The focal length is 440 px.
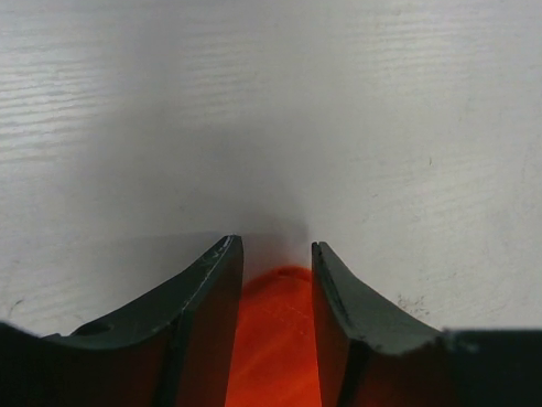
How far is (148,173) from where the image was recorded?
139mm

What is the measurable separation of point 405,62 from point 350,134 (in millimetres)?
32

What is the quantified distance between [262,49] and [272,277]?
7.9 cm

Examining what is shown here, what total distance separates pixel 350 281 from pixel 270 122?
6.5 centimetres

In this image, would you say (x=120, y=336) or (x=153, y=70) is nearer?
(x=120, y=336)

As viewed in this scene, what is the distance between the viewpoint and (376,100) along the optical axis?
15.3cm

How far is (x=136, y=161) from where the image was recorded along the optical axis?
5.37 inches

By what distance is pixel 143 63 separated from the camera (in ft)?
0.424

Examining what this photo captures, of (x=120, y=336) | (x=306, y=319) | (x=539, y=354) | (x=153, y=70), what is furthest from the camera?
(x=306, y=319)

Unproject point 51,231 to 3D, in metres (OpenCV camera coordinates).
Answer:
(-0.067, 0.008, 0.135)

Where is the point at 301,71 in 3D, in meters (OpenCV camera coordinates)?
(0.010, -0.044, 0.143)

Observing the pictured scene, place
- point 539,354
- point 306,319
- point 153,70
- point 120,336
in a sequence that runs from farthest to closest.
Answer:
point 306,319, point 153,70, point 120,336, point 539,354

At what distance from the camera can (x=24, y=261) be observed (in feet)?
0.446

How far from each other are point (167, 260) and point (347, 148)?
0.074 m

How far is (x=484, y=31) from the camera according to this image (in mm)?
157

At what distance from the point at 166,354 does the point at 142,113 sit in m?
0.086

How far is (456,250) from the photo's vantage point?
18.3cm

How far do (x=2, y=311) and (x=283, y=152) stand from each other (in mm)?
103

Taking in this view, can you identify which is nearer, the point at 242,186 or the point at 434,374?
the point at 434,374

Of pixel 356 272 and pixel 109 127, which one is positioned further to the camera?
pixel 356 272

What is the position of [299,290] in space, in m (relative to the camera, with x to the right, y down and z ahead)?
(0.011, 0.033, 0.163)

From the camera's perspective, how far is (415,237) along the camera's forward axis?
0.573 feet

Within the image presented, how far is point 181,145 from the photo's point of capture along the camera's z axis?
0.139m
